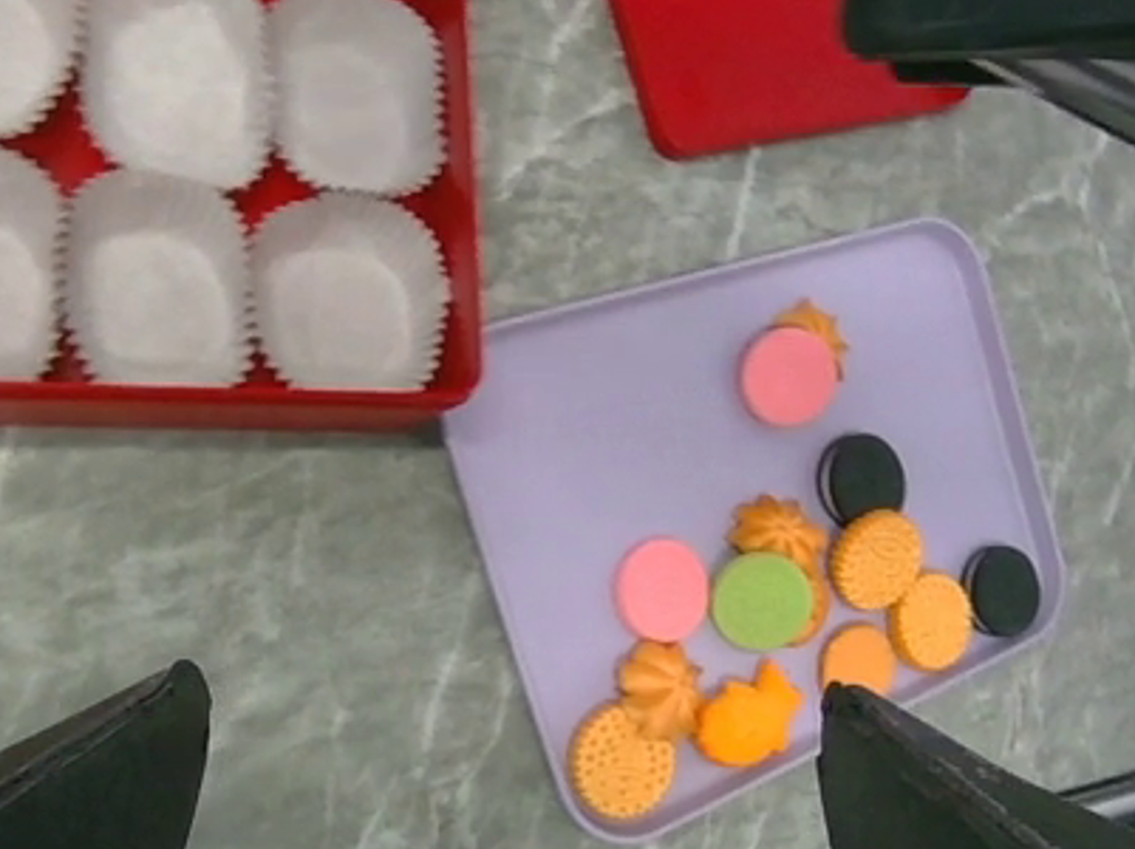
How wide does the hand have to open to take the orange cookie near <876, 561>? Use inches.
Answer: About 1.9 in
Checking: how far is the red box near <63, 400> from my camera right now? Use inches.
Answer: About 13.2 in
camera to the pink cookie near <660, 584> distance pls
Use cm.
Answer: About 47.2 cm
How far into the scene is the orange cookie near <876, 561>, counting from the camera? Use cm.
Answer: About 51.1 cm
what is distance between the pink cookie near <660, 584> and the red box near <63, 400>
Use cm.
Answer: About 24.5 cm
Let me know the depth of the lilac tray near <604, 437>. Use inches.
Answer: About 18.5 in
